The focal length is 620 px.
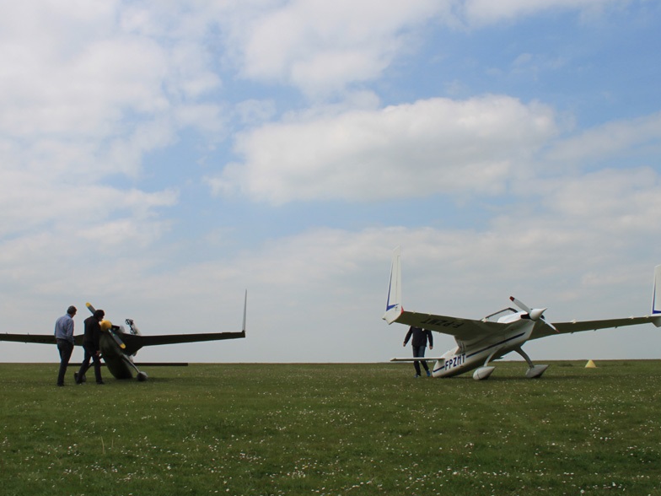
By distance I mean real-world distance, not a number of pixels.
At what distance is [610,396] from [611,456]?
20.5ft

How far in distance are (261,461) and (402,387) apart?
1088cm

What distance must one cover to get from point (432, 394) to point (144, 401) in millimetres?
8760

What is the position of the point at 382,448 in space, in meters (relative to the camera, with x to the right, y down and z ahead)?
(1.05, 4.08, 12.59)

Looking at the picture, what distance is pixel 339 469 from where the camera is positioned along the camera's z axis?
11381mm

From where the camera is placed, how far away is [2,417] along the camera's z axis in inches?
570

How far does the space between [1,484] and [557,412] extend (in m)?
12.3

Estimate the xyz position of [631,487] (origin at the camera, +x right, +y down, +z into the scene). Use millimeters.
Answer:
(4984, 3976, 10331)

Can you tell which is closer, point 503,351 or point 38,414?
point 38,414

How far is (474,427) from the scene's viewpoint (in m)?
14.1

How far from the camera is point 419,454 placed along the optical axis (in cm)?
1220

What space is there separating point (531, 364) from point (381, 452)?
14732 millimetres

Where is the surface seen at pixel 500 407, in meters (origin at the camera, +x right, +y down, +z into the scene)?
(4.44, 4.19, 16.26)

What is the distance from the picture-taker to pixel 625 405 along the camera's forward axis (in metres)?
16.0

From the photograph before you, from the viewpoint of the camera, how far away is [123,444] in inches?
501

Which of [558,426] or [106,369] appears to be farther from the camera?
[106,369]

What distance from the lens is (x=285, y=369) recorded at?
39.4 m

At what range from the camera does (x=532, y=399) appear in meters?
17.4

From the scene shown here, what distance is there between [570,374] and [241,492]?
2117cm

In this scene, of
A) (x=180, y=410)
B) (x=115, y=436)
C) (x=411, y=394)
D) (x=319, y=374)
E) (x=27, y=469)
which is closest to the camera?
(x=27, y=469)

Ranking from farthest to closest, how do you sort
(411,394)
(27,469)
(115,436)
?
(411,394) → (115,436) → (27,469)

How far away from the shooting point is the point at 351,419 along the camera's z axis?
15.1m
